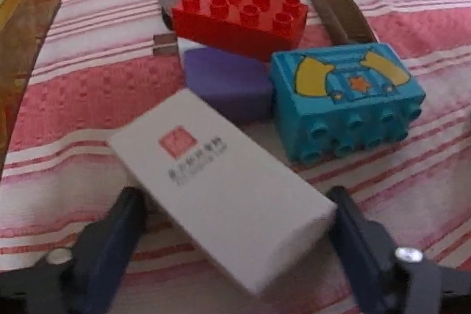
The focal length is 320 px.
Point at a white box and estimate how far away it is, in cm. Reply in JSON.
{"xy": [243, 206], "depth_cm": 9.5}
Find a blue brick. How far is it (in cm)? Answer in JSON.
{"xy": [341, 101], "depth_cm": 11.9}
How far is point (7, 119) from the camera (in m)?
0.143
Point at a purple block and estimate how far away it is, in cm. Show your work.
Location: (235, 84)
Edge pixels: (185, 75), (272, 98)
Size in the image = sqrt((272 - 185)^2 + (98 - 75)^2) = 90 px
True size ≈ 4.0 cm
Distance from the camera = focal length * true size / size in the image = 320 * 4.0 / 90 = 14.2 cm
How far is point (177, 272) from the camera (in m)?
0.103
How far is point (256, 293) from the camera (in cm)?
7.9
